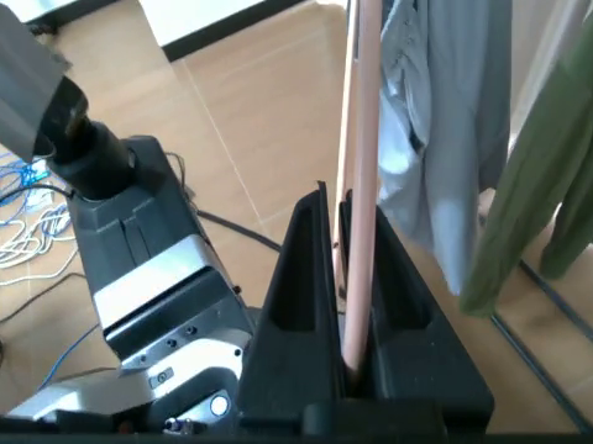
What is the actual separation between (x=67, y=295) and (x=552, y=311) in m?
1.412

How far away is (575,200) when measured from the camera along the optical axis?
1.581 ft

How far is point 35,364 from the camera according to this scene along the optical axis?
4.045 ft

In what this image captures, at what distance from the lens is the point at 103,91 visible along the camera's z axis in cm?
198.1

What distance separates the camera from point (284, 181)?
1.408 meters

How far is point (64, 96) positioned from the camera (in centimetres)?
41.4

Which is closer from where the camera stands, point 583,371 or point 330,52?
point 583,371

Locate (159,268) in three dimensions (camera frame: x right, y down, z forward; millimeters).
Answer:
(-154, 52, 459)

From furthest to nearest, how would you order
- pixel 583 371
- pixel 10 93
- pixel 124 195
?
pixel 583 371
pixel 124 195
pixel 10 93

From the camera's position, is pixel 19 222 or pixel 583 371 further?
pixel 19 222

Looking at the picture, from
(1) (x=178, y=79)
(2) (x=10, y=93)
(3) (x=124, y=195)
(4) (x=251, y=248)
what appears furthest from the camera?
(1) (x=178, y=79)

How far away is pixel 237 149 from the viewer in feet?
5.072

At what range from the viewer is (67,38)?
2.330 meters

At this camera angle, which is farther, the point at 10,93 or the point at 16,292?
the point at 16,292

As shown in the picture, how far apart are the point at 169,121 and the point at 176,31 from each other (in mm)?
541

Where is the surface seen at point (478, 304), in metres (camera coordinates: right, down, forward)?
(0.318, 0.143, 0.694)

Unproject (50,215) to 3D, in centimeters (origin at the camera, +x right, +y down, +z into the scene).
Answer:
(-92.2, -2.5, 151.7)

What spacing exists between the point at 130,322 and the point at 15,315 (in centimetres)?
118.9

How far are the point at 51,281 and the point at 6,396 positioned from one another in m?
0.358

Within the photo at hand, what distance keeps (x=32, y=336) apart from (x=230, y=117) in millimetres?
1038

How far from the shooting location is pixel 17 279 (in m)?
1.411

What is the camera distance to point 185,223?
19.21 inches

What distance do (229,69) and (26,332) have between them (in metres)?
1.286
